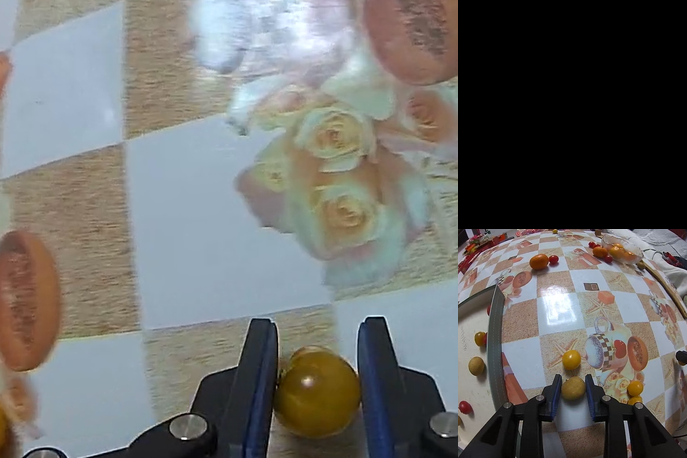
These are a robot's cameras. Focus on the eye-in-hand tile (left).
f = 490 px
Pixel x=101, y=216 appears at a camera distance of 17 cm.
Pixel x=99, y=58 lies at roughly 18 cm from the camera.
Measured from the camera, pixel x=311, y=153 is 15 cm away.
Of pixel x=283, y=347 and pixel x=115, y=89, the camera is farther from pixel x=115, y=89.
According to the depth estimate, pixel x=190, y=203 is 16 cm from the camera.
